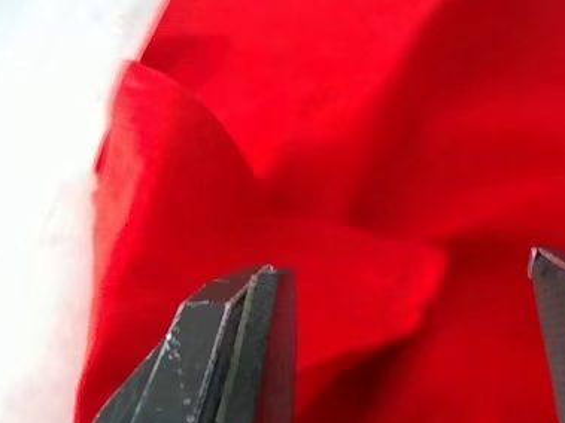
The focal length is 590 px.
Input: Range to the surface at (170, 116)?
A. 81 millimeters
B. 128 millimeters
C. 201 millimeters
Output: B
Input: Camera distance of the surface at (449, 177)?
A. 574 millimeters
B. 72 millimeters
C. 144 millimeters
D. 288 millimeters
Output: C
Input: Camera distance of the surface at (559, 365)?
A. 60 millimeters
B. 120 millimeters
C. 84 millimeters
D. 42 millimeters
Output: C
Input: In this image, which is closer: the surface at (218, 359) or the surface at (416, 82)?
A. the surface at (218, 359)
B. the surface at (416, 82)
Output: A
Input: Work out which of the surface at (401, 331) and the surface at (133, 376) is closer to the camera.
A. the surface at (401, 331)
B. the surface at (133, 376)
Output: B
